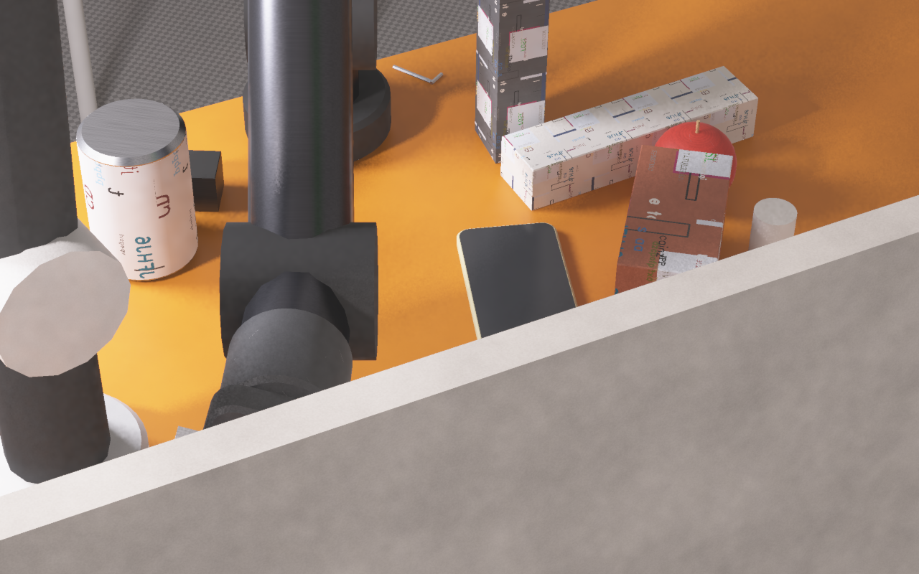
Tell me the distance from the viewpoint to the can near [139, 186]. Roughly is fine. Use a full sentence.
Along the camera's viewing axis, the can near [139, 186] is 4 ft out.
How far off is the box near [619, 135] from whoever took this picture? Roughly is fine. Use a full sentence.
From where the picture was taken, the box near [619, 135] is about 5 ft away.
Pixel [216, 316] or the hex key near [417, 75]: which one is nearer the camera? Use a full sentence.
Between the hex key near [417, 75] and pixel [216, 316], the nearer to the camera turns out to be pixel [216, 316].
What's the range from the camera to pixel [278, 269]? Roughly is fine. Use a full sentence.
Measured from the camera, pixel [278, 269] is 4 ft away.
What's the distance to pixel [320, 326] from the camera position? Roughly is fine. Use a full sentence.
The distance from the camera to pixel [320, 326] is 4 ft.
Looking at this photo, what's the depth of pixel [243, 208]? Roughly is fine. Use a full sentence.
Judging by eye, pixel [243, 208] is 5 ft from the camera.
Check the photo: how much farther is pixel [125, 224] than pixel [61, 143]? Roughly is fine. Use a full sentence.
Subtracting the depth of pixel [61, 143] from that of pixel [125, 224] gives 1 ft.
